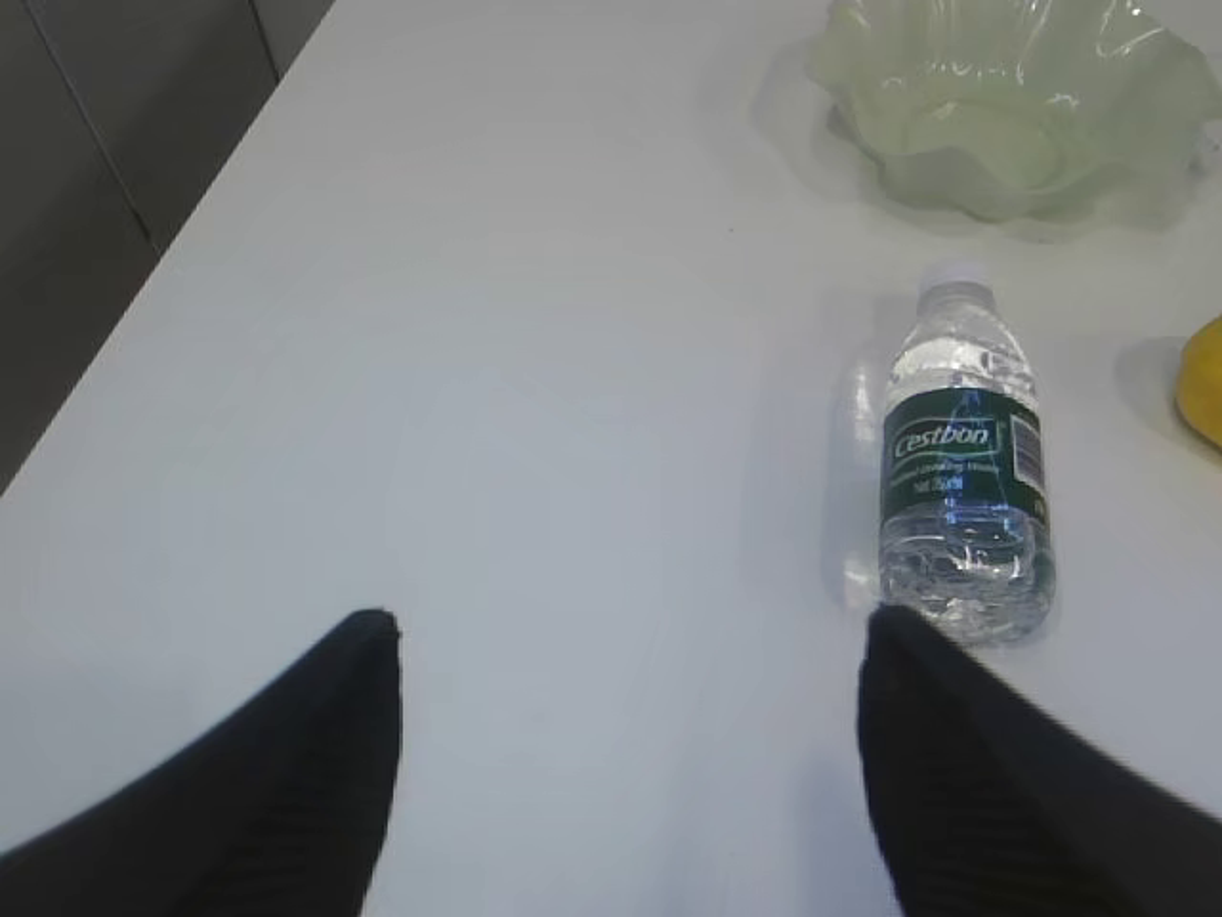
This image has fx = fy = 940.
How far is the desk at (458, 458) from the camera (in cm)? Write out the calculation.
Physical span ≈ 51.8 cm
Edges: (29, 458), (1209, 458)
Span in pixels = 1209 - 29 = 1180 px
Distance from the camera = focal length × physical span / span in pixels = 940 × 51.8 / 1180 = 41.3 cm
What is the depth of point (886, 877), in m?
0.312
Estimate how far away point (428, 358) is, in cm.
45.3
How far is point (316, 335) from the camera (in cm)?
46.2
